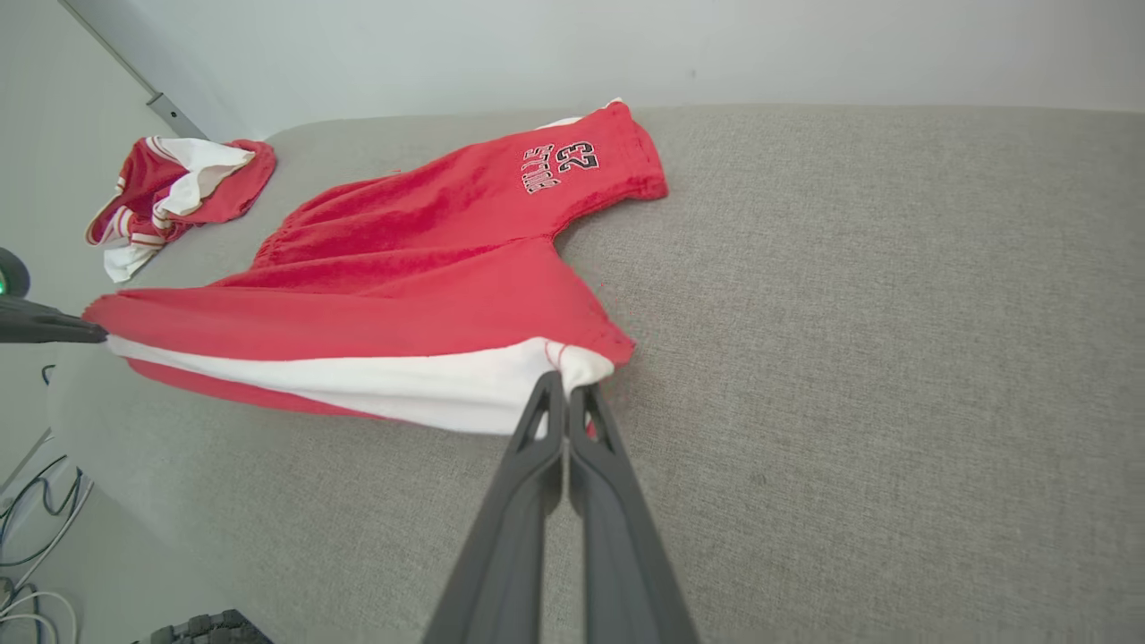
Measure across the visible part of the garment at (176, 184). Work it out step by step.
Real size ≈ 22.3 cm
Opposite edges: (85, 236), (253, 141)
Apparent size = √((253 - 85)² + (236 - 141)²) = 193 px
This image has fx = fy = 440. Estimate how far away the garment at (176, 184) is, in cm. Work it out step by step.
Depth = focal length · real size / apparent size = 440 · 22.3 / 193 = 50.8 cm
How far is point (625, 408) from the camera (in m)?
0.229
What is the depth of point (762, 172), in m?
0.302
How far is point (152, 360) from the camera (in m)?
0.223
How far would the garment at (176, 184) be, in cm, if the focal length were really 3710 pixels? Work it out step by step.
Depth = focal length · real size / apparent size = 3710 · 22.3 / 193 = 428.7 cm
